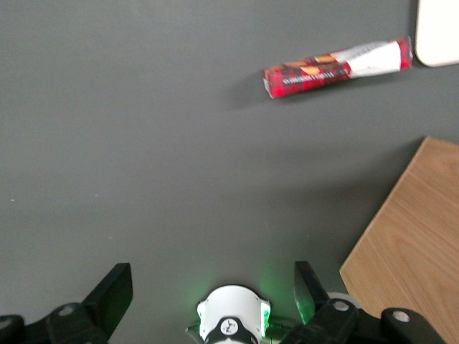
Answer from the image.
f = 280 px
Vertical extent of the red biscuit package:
4.4 in
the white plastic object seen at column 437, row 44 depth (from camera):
18.7 in
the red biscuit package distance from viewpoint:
15.7 in
